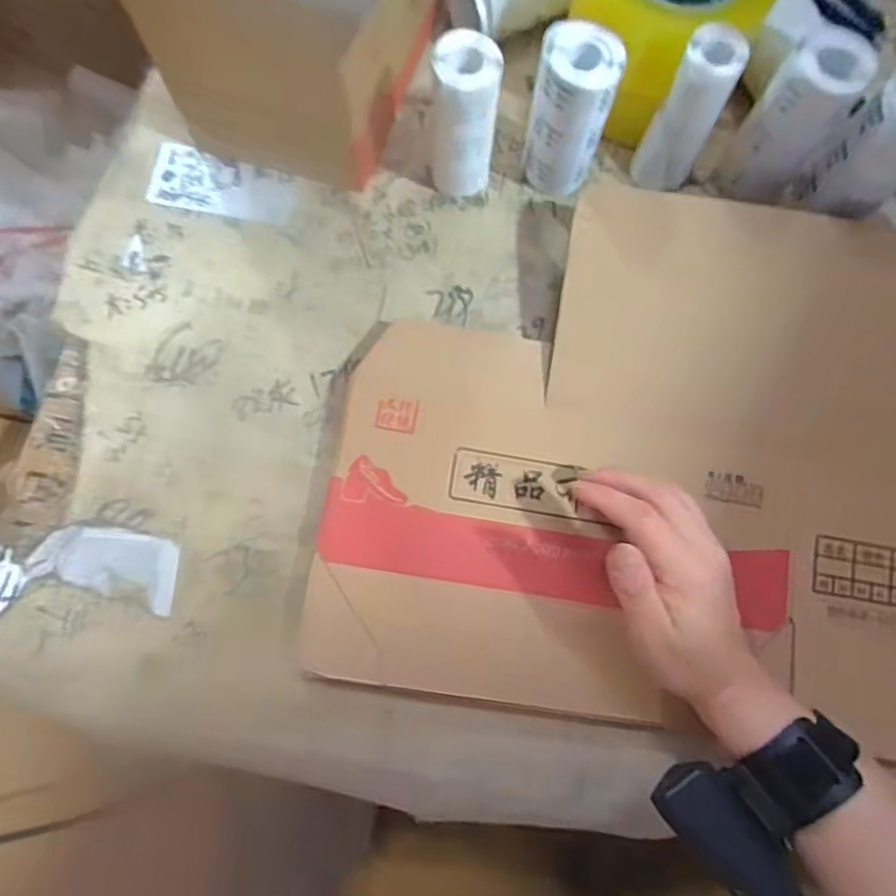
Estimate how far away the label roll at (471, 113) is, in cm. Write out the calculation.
Endpoints: (466, 28), (464, 198)
Real size ≈ 10.8 cm
Apparent size = √((466 − 464)² + (198 − 28)²) = 170 px
Focal length ≈ 610 px
Depth = focal length × real size / apparent size = 610 × 10.8 / 170 = 38.8 cm
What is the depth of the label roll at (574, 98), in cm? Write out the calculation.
Endpoints: (592, 23), (549, 196)
Real size ≈ 11.4 cm
Apparent size = √((592 − 549)² + (196 − 23)²) = 178 px
Depth = focal length × real size / apparent size = 610 × 11.4 / 178 = 39.1 cm
